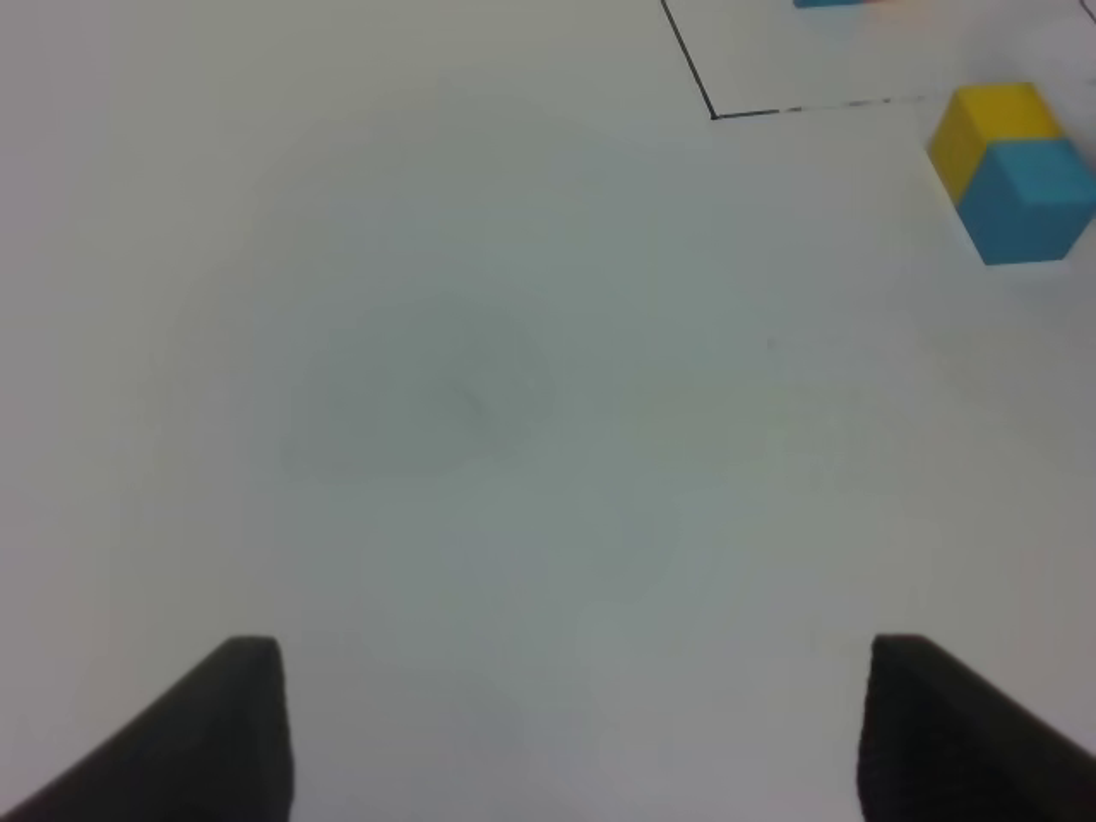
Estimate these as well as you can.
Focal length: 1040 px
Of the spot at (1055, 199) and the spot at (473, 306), the spot at (473, 306) is lower.
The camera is 34.4 cm above the table.
